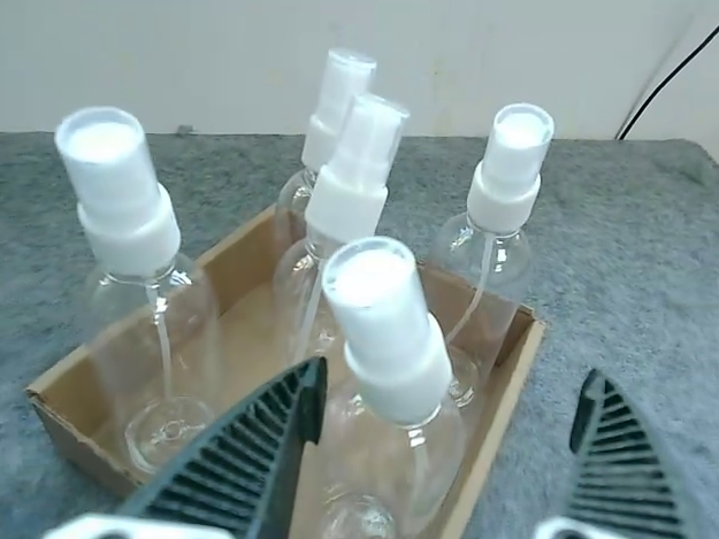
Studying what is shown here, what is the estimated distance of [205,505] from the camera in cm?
8.2

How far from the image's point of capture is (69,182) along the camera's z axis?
1.134ft

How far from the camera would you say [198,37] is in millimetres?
366

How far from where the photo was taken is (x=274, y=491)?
88 mm

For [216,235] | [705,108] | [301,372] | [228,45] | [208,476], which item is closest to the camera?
[208,476]

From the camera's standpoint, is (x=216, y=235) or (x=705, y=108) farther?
(x=705, y=108)

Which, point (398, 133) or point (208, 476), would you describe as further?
point (398, 133)

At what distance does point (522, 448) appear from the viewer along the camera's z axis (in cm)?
23.7

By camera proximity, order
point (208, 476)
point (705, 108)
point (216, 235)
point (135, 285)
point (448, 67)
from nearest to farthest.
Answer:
point (208, 476), point (135, 285), point (216, 235), point (448, 67), point (705, 108)

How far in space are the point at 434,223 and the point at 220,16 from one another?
20.4cm

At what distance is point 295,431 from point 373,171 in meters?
0.079

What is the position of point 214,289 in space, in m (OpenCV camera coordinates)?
(-0.072, 0.010, 0.258)

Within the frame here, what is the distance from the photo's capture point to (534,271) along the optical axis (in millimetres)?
330

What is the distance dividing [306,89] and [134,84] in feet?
0.406

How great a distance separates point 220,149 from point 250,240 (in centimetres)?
15.4

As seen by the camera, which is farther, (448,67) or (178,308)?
(448,67)

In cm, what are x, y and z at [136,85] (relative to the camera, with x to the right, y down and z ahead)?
(-16.1, -13.3, 38.0)

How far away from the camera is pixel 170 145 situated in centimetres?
39.2

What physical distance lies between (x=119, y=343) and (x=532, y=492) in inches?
6.89

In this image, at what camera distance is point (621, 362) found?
0.918 feet

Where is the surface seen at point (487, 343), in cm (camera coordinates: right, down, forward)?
(5.7, 3.3, 23.1)

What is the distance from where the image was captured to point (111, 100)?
38.4 centimetres

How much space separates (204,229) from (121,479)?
0.576 ft
